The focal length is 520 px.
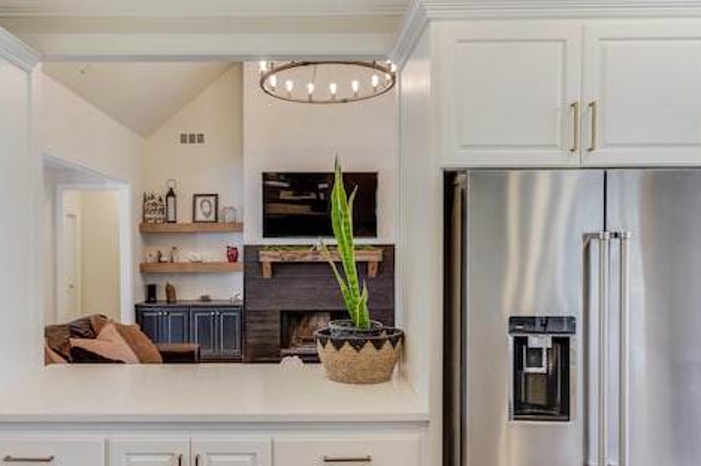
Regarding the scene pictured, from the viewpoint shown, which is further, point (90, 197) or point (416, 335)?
point (90, 197)

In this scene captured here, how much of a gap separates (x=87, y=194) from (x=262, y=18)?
19.0 feet

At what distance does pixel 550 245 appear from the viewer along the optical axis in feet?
5.58

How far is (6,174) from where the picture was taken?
2032 millimetres

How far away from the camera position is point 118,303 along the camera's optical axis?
706cm

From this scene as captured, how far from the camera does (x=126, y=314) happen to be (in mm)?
6041

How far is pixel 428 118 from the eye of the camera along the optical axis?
182 centimetres

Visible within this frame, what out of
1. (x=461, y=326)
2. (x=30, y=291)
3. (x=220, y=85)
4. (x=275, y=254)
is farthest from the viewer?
(x=220, y=85)

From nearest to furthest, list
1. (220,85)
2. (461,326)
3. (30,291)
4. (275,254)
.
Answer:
(461,326), (30,291), (275,254), (220,85)

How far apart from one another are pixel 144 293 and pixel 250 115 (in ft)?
8.65

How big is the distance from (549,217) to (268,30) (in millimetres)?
1425

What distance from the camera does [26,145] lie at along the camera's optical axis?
2.19 m

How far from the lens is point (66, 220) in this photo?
6.43 metres

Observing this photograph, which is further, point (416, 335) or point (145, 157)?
point (145, 157)

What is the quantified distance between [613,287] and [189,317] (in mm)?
5359

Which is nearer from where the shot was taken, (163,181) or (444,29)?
(444,29)

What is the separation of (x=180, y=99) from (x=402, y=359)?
5.39m

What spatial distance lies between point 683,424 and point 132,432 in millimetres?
1763

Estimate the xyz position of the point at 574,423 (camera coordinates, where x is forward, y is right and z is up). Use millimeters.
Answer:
(1691, 698, -600)

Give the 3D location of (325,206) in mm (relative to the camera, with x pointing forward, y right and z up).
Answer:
(5930, -298, 290)

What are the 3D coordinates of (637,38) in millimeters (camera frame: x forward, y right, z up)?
(1863, 938, 640)

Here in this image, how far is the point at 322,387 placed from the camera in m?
2.03

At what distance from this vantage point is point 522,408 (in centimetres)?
170
